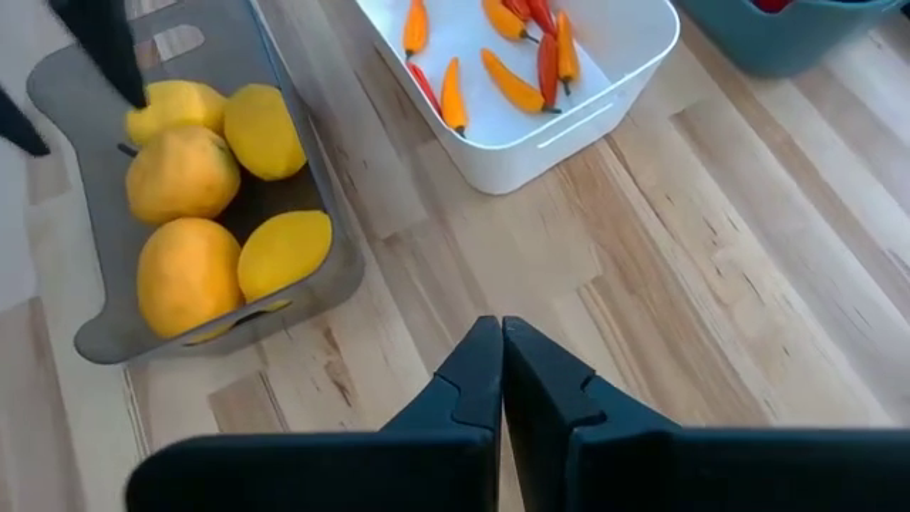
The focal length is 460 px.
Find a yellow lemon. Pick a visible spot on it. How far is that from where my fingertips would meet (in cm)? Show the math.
Where the fingertips would meet: at (507, 335), depth ≈ 10.9 cm
Yellow lemon: at (260, 134), depth ≈ 28.3 cm
Ahead = object depth − fingertip depth = 28.3 − 10.9 = 17.4 cm
Right of the fingertips ≈ -13.5 cm
Down from the fingertips ≈ -9.4 cm
Straight-line distance = √(ahead² + right² + down²) = √(17.4² + (-13.5)² + (-9.4)²) = 23.9 cm
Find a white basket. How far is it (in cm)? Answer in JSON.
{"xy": [620, 23], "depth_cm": 28.5}
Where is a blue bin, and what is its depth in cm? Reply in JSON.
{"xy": [775, 43], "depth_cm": 28.1}
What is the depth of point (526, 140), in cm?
23.2
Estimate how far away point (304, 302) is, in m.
0.260
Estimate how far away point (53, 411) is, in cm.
29.4
